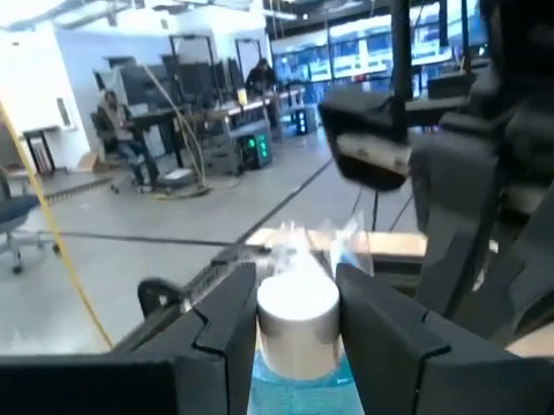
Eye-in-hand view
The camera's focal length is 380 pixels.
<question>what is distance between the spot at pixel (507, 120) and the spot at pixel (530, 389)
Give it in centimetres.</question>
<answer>approx. 11.3 centimetres</answer>
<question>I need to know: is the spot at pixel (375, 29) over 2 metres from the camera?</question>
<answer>yes</answer>
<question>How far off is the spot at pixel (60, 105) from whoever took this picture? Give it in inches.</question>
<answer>approx. 211.5 inches</answer>
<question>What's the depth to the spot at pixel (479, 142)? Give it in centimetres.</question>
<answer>approx. 12.8 centimetres</answer>
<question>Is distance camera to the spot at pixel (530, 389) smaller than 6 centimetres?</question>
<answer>yes</answer>
